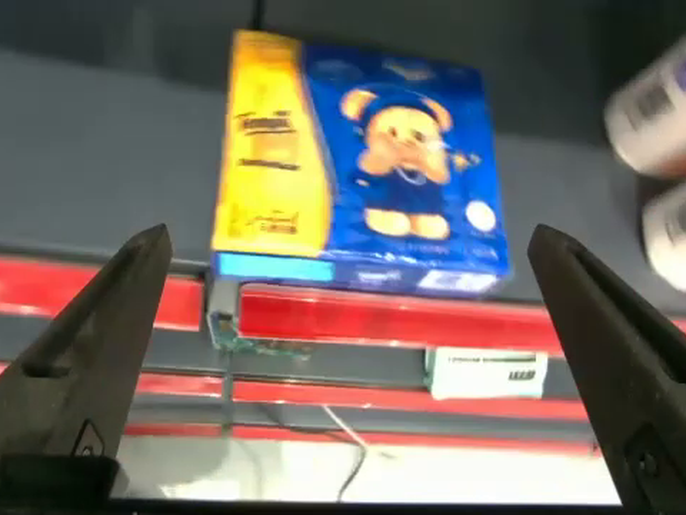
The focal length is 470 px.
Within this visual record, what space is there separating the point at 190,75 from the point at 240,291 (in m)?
0.154

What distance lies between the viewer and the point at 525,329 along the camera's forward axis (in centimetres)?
31.2

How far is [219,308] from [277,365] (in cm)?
41.2

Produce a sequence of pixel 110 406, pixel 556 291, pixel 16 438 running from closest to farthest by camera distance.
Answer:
pixel 16 438, pixel 110 406, pixel 556 291

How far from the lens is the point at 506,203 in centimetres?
32.3

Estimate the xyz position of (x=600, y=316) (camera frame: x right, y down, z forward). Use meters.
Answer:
(0.051, 0.012, 0.097)

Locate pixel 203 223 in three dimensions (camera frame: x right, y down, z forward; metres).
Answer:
(-0.080, -0.019, 0.264)

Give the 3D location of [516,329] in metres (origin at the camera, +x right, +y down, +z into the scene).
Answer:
(0.111, 0.047, 0.310)

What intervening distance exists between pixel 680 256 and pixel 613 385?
27.6 centimetres

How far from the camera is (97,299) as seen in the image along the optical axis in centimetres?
8.9

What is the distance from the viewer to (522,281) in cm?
30.6

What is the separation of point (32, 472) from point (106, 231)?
0.216 m

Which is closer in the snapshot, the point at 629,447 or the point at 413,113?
the point at 629,447

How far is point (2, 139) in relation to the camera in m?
0.256

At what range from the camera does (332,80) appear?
25.8 centimetres

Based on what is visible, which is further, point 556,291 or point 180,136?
point 180,136

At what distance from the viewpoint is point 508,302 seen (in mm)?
299

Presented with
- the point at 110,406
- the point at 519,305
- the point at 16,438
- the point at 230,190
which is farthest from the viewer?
the point at 519,305

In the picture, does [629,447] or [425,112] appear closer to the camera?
[629,447]

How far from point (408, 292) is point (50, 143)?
0.733 feet

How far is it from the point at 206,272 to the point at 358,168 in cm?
10.0

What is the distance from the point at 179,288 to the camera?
0.830 feet

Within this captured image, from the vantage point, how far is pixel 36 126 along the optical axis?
264 millimetres
